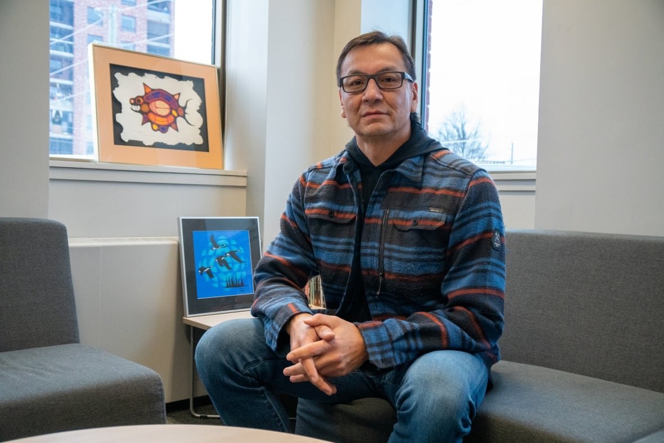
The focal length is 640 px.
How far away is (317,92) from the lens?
3.21 meters

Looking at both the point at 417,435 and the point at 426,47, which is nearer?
the point at 417,435

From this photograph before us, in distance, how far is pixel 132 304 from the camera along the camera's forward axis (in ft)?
8.25

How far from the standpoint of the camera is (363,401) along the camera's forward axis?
5.22 feet

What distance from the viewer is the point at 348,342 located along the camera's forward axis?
1469mm

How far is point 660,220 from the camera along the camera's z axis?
1.91 m

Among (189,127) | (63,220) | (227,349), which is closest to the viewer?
(227,349)

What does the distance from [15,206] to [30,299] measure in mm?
386

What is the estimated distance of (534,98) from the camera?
105 inches

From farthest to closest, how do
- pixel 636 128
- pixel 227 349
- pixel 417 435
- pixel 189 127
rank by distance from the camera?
pixel 189 127, pixel 636 128, pixel 227 349, pixel 417 435

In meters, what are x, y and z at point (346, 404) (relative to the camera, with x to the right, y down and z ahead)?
(0.04, 0.45, 1.60)

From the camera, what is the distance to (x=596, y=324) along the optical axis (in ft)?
5.95

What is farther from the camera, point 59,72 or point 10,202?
point 59,72

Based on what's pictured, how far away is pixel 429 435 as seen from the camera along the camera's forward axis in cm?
131

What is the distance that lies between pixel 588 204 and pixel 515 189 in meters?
0.53

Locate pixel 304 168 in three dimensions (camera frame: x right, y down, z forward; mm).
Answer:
(-137, -260, 3162)

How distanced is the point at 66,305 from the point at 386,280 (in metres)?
1.15

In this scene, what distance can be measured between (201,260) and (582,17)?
1.69m

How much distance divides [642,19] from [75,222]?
2199 millimetres

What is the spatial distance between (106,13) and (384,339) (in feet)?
7.29

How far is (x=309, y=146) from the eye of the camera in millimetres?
3184

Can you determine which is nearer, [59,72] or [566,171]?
[566,171]

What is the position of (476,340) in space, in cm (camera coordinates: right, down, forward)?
(34, 28, 151)
